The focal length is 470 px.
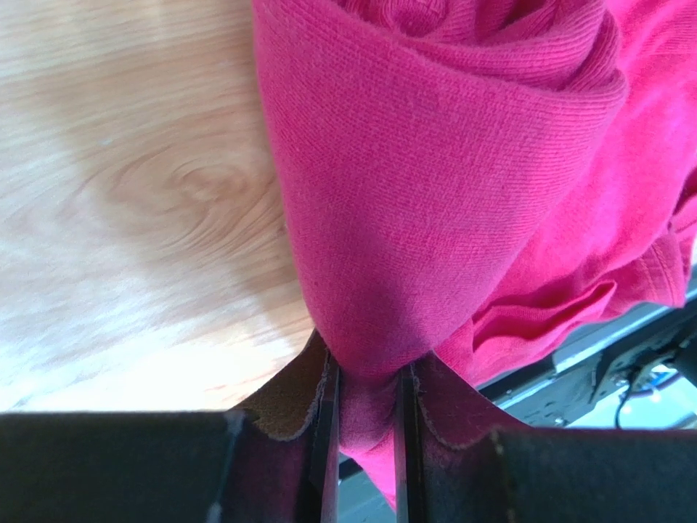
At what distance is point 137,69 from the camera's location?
0.095m

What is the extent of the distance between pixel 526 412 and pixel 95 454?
0.338 metres

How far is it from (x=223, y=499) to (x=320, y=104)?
0.069 meters

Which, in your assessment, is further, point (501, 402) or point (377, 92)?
point (501, 402)

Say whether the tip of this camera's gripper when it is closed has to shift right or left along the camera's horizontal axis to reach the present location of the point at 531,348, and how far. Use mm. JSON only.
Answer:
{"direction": "right", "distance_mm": 73}

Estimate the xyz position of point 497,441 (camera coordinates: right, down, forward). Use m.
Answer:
(0.011, 0.013, 0.034)

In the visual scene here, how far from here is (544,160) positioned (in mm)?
87

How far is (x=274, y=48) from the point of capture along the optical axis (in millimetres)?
87

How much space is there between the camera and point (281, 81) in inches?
3.49

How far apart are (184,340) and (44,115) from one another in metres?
0.075

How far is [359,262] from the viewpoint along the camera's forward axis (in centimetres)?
9.7

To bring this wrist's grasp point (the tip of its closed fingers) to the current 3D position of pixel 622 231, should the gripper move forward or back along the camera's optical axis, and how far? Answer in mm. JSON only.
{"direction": "forward", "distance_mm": 33}

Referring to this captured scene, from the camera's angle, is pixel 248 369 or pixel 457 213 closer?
pixel 457 213

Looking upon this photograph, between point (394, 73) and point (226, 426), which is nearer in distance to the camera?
point (226, 426)

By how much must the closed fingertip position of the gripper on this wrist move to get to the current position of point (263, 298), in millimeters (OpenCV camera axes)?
(-34, -9, 0)

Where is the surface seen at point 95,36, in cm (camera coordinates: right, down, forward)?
(-4.6, -4.1, 8.9)

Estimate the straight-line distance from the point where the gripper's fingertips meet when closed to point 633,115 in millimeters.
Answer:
120

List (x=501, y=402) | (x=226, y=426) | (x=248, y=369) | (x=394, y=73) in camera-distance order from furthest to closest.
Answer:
(x=501, y=402) → (x=248, y=369) → (x=394, y=73) → (x=226, y=426)

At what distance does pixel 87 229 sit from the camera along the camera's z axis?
111 millimetres

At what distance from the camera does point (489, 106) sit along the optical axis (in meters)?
0.082

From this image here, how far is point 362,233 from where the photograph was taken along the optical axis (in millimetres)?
94

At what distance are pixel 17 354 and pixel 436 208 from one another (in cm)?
11.3

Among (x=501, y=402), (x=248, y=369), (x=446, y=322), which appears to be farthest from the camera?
(x=501, y=402)

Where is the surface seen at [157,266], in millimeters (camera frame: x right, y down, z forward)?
(-50, 1, 126)

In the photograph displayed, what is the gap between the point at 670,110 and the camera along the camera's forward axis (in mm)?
165

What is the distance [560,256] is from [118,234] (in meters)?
0.155

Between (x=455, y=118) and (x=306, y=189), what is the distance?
1.25 inches
